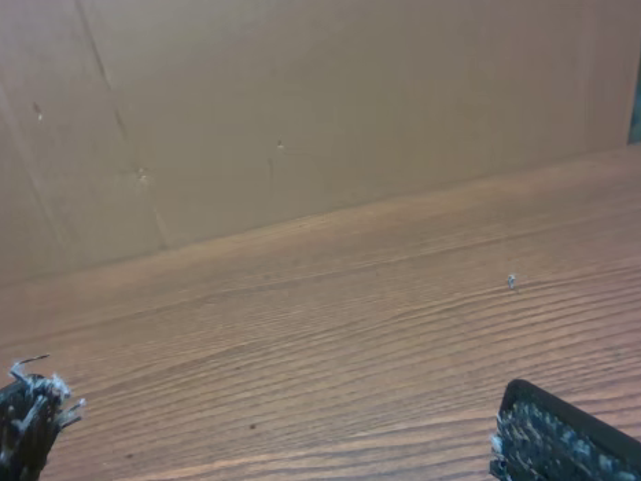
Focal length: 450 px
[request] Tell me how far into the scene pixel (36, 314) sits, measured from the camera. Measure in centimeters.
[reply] 53.7 cm
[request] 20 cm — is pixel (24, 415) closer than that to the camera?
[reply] Yes
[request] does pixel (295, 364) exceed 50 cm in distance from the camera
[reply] No
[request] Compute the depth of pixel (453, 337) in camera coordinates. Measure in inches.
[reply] 14.5 in
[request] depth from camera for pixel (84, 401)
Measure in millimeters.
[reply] 375 mm
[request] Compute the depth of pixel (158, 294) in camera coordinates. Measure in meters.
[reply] 0.519 m
